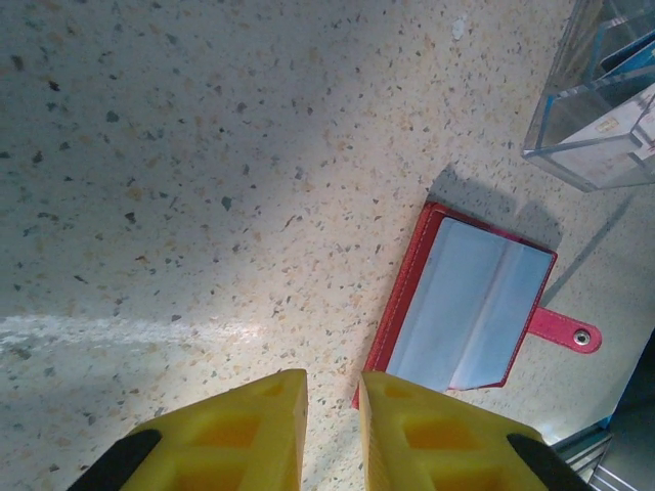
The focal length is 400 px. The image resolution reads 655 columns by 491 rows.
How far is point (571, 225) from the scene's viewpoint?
0.289 m

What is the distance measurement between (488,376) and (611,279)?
223 mm

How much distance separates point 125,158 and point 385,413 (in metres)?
0.088

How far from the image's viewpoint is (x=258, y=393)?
0.252 feet

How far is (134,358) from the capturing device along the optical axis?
123 millimetres

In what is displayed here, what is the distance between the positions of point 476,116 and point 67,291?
0.571 ft

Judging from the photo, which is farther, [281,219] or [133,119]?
[281,219]

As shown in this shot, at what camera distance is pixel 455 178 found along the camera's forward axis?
0.619ft

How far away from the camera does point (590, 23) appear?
0.201 meters

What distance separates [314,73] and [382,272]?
9.0 cm

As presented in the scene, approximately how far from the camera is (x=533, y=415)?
38.3cm

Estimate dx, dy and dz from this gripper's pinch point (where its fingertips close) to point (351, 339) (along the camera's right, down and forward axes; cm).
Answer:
(1.0, 0.9, 8.8)

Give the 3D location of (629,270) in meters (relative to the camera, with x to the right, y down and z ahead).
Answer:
(0.320, 0.027, 0.417)

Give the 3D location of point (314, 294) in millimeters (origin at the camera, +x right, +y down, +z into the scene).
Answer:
(-5, 20, 159)

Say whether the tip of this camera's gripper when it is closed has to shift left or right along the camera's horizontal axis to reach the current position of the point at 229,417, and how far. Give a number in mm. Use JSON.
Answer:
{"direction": "left", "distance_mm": 18}

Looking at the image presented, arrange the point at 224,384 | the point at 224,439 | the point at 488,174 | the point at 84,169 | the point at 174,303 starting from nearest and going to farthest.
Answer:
the point at 224,439 → the point at 84,169 → the point at 174,303 → the point at 224,384 → the point at 488,174

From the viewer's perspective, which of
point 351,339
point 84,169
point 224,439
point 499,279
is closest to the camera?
point 224,439

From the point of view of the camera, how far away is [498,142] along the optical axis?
0.200 meters

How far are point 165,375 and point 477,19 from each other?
18.2 centimetres

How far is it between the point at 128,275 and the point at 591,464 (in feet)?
2.591

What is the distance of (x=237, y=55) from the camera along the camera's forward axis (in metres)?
0.112

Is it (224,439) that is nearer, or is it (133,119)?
(224,439)

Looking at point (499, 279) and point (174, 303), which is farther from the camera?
point (499, 279)

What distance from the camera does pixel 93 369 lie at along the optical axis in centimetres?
11.6

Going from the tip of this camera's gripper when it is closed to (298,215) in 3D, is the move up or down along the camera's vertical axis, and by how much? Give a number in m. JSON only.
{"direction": "up", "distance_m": 0.045}

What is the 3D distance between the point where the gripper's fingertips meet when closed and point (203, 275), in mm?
59

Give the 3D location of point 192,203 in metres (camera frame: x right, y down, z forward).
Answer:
(-0.040, -0.012, 0.118)
